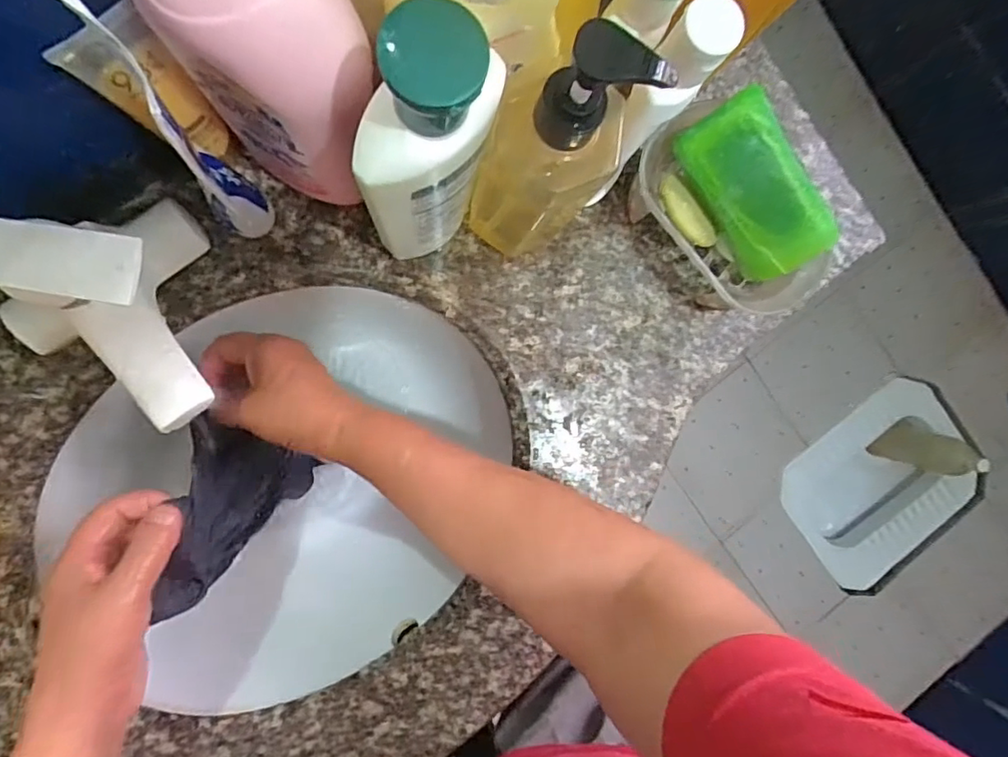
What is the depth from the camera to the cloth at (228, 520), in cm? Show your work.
Opposite edges: (205, 411), (158, 623)
Physical size parallel to the image plane ~ 16.5 cm
Size in the image = sqrt((205 - 158)**2 + (623 - 411)**2) = 217 px
Focal length ~ 570 px
Depth = focal length * physical size / size in the image = 570 * 16.5 / 217 = 43.3 cm
